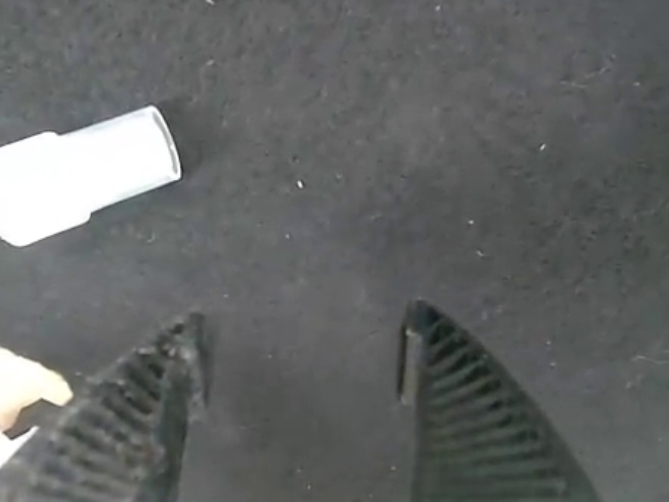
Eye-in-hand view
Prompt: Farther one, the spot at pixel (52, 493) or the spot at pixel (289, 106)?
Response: The farther one is the spot at pixel (289, 106).

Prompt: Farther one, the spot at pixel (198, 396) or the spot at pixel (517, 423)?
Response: The farther one is the spot at pixel (198, 396).

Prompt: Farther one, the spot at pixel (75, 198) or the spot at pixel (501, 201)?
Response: The farther one is the spot at pixel (501, 201).

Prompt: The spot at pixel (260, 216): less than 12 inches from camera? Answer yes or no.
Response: Yes

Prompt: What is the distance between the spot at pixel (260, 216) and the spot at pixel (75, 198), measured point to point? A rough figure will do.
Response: Roughly 2 inches in a straight line.

